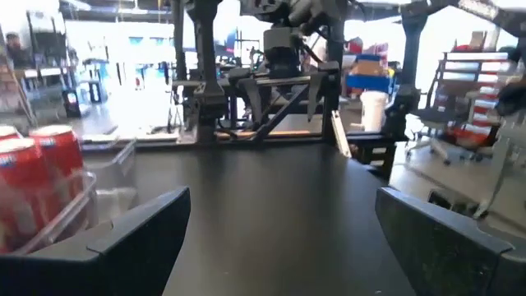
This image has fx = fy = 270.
- how far do I still have to push forward to be even with the red can at (55, 136)
A. 6.6 inches
B. 9.3 inches
C. 4.6 inches
- B.
- how much left or right till im lined up with the red can at (55, 136)
A. left 11.4 inches
B. right 11.4 inches
- A.
